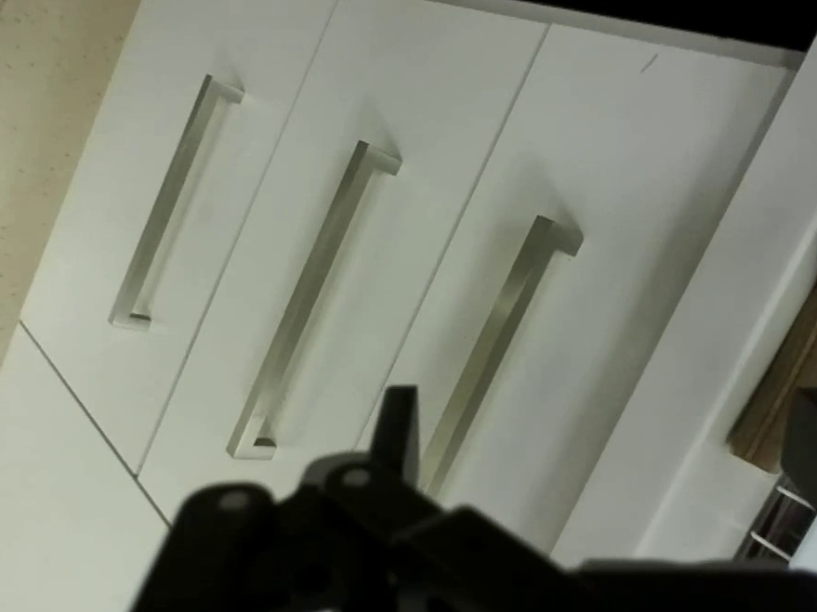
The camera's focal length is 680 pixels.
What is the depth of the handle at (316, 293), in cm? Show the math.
Real span ≈ 23.4 cm
Edge pixels: (245, 457), (380, 150)
Apparent span = sqrt((380 - 245)^2 + (457 - 150)^2) = 335 px
Distance = focal length * real span / apparent span = 680 * 23.4 / 335 = 47.5 cm
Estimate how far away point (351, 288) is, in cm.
48.0
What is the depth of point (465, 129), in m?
0.446
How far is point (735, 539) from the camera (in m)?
0.442
